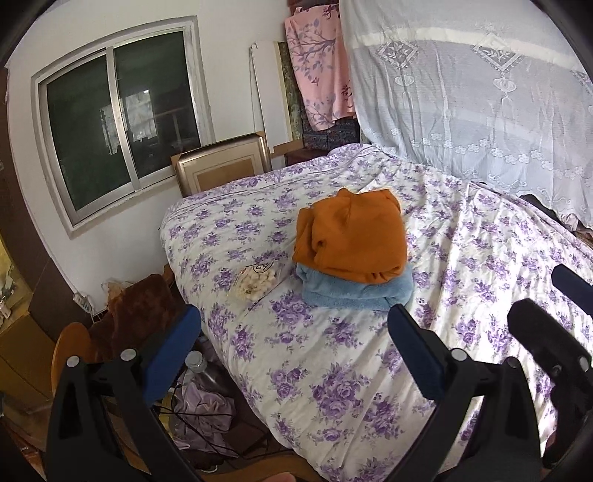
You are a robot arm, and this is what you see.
Input: What distance separates the point at 367,135 from the camera? Round it. Write numbers in words.
Output: one hundred four centimetres
Input: What distance separates the point at 286,152 from the camera? Round it. Write numbers in words.
Output: one hundred sixty-five centimetres
Input: What distance separates the point at 189,95 from the camera? Round it. Write numbers in words.
Output: one hundred seventeen centimetres
Input: What distance separates the point at 380,281 from the camera? Round it. Write numbers in words.
Output: thirty centimetres
Input: What distance separates the point at 264,329 from the camera? Round it. Write numbers in words.
Output: thirty-two centimetres
Input: What distance separates the point at 164,85 from the camera? Round it. Write numbers in words.
Output: one hundred three centimetres
Input: At what distance from the camera does the point at 125,168 appear? Round it. Write numbers in words.
Output: one hundred twelve centimetres
Input: Distance, the point at 380,281 to the point at 189,95? Round it. Write numbers in words.
Output: one hundred fifty-eight centimetres
